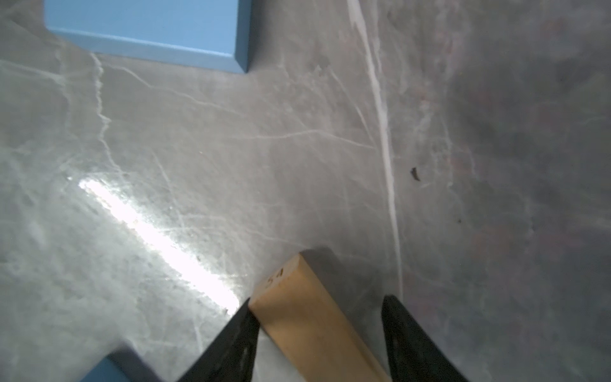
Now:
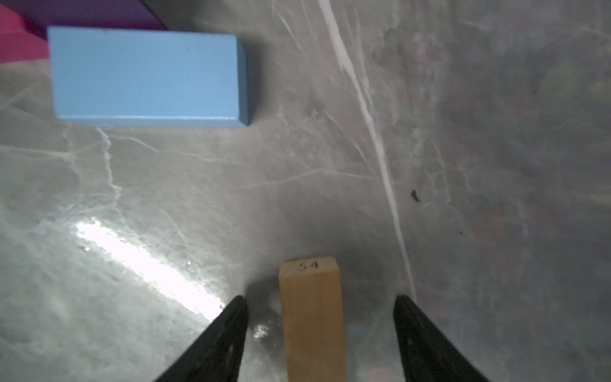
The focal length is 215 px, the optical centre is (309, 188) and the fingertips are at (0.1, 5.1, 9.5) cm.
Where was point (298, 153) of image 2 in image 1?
[296, 110]
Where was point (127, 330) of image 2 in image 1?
[102, 266]
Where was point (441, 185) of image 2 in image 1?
[444, 167]
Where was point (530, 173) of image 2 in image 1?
[543, 168]
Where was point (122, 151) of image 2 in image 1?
[114, 81]
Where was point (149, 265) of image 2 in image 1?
[130, 205]
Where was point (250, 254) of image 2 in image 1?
[234, 208]
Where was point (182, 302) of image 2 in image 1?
[159, 248]
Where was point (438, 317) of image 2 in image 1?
[423, 304]
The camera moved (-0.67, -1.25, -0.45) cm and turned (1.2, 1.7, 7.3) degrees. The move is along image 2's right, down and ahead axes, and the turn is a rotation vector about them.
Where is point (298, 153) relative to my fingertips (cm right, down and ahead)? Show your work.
Match in image 1: (296, 110)
Lens distortion: small
Corrected for the turn = (296, 110) rotated by (-1.2, -1.7, -7.3) degrees = (280, 117)
Shift in y = 117 - 153 = -36 px
Pixels from centre = 117 - 188 = -71 px
Depth = (focal length × move down - pixels from centre × move ahead) / shift = (215 × (-1.25) - (-71) × (-0.45)) / (-36) = (-268.75 - 31.95) / (-36) = -300.7 / (-36) = 8.4 cm
Right of the camera ≈ -0.4 cm
Down from the camera ≈ -1.2 cm
From the fingertips = (right, down, depth) - fingertips = (-0.4, -1.2, 8.4) - (0.1, 5.1, 9.5) = (-0.5, -6.3, -1.1) cm
Between the fingers? no
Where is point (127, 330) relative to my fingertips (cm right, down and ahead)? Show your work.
Match in image 1: (102, 266)
Lens distortion: small, but non-square pixels can throw off triangulation
Depth by eye ≈ 8.7 cm
Right of the camera ≈ -7.4 cm
Down from the camera ≈ 5.4 cm
From the fingertips = (right, down, depth) - fingertips = (-7.4, 5.4, 8.7) - (0.1, 5.1, 9.5) = (-7.5, 0.3, -0.8) cm
Between the fingers? no
